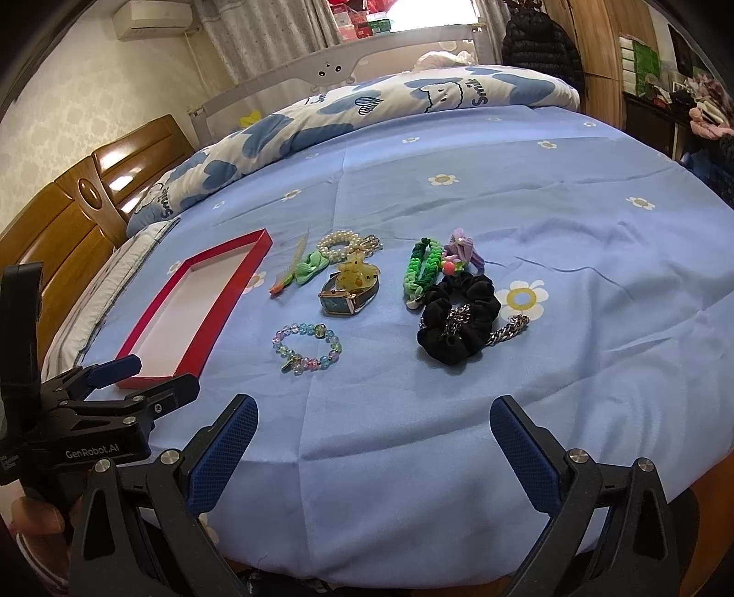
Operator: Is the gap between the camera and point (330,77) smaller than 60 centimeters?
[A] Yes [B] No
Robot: [B] No
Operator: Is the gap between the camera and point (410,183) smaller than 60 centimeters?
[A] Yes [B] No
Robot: [A] Yes
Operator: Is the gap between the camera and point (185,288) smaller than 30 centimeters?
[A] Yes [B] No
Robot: [B] No
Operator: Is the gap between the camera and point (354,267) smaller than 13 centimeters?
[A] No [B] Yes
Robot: [A] No
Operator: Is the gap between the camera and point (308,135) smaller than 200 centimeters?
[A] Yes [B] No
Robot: [A] Yes
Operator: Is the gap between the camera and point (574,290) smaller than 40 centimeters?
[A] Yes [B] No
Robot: [A] Yes
